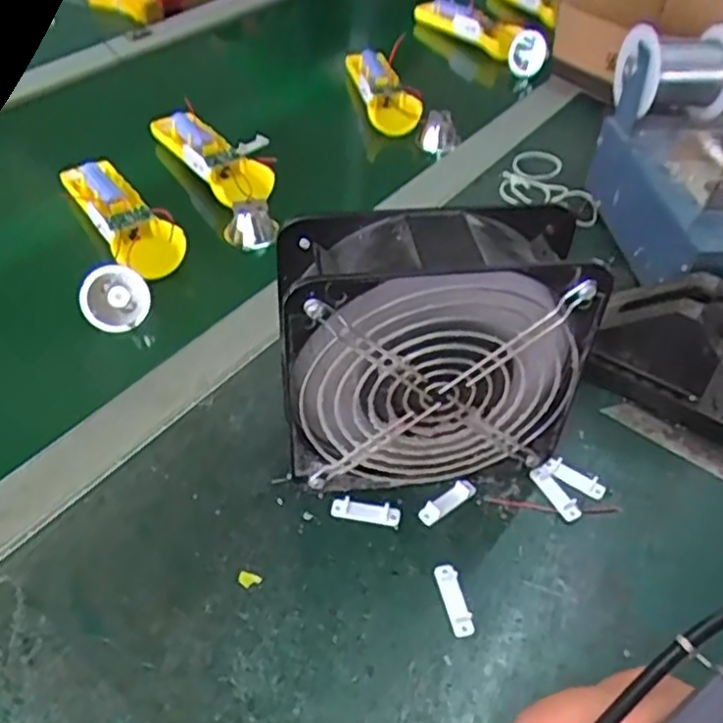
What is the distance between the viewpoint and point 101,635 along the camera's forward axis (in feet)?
1.12

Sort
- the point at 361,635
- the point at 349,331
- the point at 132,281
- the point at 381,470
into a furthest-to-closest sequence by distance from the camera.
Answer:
the point at 132,281, the point at 381,470, the point at 361,635, the point at 349,331

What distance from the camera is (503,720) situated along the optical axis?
12.64 inches

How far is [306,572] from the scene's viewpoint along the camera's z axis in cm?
36.9

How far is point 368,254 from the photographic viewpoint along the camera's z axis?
330 millimetres

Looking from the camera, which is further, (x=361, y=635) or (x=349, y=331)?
(x=361, y=635)

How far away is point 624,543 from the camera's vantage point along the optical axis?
15.29 inches

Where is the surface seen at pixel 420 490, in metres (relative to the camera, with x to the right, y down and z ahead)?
(0.034, 0.073, 0.408)

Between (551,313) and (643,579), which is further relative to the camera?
(643,579)

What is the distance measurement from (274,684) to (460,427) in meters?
0.15

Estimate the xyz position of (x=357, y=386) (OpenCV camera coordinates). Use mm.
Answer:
(-2, 12, 346)

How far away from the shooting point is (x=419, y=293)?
30.9cm

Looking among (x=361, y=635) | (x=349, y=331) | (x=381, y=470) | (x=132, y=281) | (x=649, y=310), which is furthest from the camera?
(x=132, y=281)

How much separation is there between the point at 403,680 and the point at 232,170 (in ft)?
1.45

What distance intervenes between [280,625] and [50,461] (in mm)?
163

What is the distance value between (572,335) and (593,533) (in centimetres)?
12.0

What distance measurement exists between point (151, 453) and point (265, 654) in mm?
139

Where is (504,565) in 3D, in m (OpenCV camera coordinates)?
(0.074, 0.107, 0.376)

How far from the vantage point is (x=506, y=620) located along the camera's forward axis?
0.35 metres

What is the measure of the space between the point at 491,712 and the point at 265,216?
401 millimetres

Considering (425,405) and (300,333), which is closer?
(300,333)

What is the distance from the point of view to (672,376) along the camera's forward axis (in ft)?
1.48

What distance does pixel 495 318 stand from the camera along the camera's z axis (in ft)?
1.06
